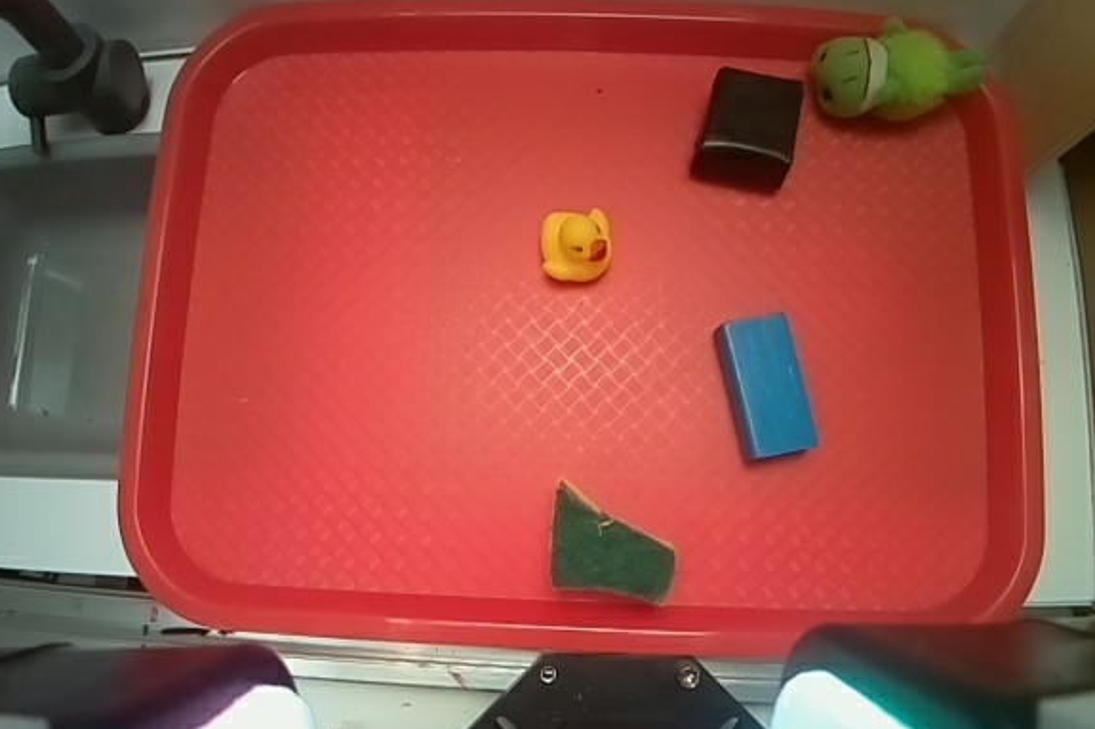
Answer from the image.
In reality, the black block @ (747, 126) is 40mm wide.
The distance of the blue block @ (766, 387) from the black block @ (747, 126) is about 115mm.
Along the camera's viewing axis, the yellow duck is 272mm out.
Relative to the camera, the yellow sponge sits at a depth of 246mm.
